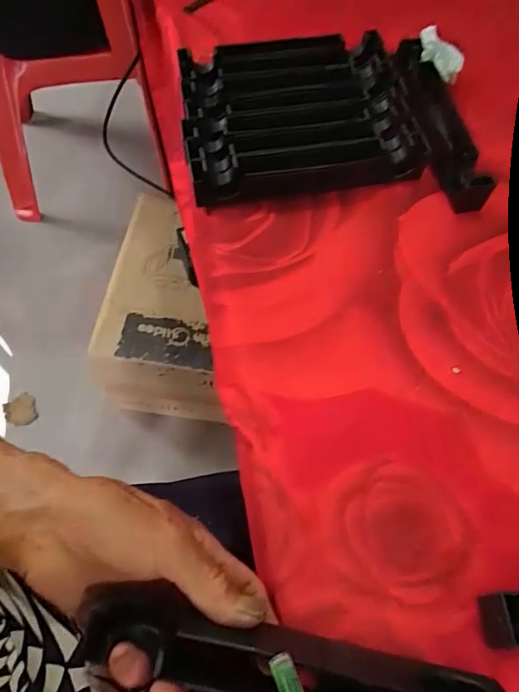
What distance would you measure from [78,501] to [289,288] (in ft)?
0.709

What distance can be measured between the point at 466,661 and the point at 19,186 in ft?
3.560

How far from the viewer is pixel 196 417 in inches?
33.36

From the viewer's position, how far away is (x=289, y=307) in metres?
0.370

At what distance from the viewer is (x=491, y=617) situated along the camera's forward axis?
0.846 feet

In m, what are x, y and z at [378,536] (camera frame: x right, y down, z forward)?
(0.069, 0.110, 0.282)

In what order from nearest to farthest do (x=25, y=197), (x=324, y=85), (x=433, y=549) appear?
1. (x=433, y=549)
2. (x=324, y=85)
3. (x=25, y=197)

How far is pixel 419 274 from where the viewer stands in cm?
38.6

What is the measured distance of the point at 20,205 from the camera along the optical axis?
1.039 m

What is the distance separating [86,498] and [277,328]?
17.8 centimetres

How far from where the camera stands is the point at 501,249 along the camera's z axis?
0.403 m

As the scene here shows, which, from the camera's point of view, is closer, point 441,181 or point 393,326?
point 393,326

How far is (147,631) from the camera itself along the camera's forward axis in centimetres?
23.8

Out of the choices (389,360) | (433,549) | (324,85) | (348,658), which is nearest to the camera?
(348,658)

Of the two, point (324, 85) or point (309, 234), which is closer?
point (309, 234)

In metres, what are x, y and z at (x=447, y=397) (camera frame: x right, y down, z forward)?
(0.128, 0.035, 0.332)

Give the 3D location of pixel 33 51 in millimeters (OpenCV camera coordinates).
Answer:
(-366, -476, 791)

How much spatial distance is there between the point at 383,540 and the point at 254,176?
0.286 meters

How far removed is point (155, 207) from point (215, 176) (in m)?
0.465

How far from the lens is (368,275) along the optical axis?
0.385m

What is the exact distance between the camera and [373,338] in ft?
1.174

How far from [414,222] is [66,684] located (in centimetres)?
39.3

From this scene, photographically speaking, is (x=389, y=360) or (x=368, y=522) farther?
(x=389, y=360)
